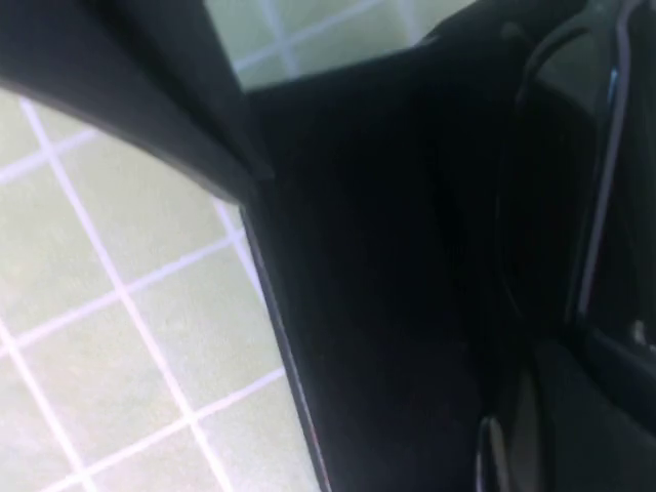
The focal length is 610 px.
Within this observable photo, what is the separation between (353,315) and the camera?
19.4 cm

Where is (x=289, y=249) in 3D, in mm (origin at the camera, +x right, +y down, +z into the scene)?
(-9, -1, 189)

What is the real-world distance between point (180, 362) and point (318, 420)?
49 millimetres

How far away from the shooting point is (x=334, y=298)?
19.3 centimetres

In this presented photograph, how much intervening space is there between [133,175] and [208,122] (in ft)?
0.27

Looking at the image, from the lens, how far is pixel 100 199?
19.6 centimetres

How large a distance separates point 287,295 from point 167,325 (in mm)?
42

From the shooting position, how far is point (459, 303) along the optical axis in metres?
0.20

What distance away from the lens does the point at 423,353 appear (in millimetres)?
198

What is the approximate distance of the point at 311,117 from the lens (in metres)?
0.17

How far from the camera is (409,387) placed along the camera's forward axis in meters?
0.20

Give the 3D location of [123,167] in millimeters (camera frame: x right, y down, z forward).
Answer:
(-62, -27, 196)

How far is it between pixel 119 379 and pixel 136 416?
14mm

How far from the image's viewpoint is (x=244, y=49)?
19.4 cm

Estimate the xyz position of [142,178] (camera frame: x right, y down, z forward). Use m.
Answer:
(-0.056, -0.024, 0.197)

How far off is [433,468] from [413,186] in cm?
9.1

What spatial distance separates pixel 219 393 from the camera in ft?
0.68

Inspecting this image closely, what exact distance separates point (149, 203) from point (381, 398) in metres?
0.10
